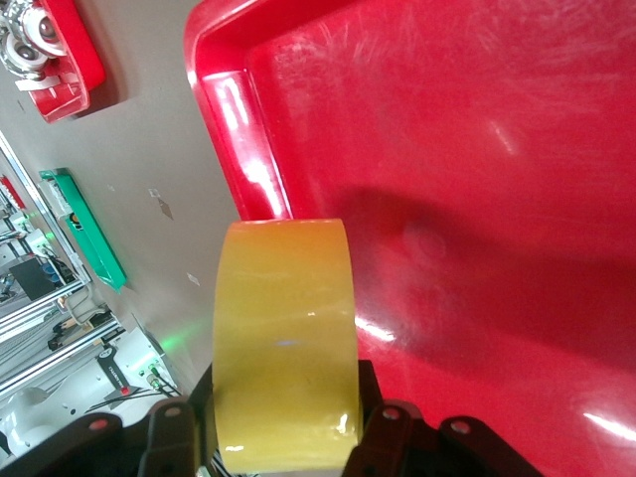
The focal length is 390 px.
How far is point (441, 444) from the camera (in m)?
0.106
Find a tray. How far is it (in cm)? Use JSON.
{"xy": [477, 179], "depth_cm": 16.1}
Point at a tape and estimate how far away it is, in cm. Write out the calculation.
Position in the image: (286, 329)
Edges: (213, 349), (356, 343)
Apparent size = sqrt((356 - 213)**2 + (349 - 343)**2) = 143 px
Actual size ~ 5.0 cm
Depth = focal length * actual size / apparent size = 390 * 5.0 / 143 = 13.6 cm
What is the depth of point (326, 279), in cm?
14.2
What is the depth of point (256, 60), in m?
0.222
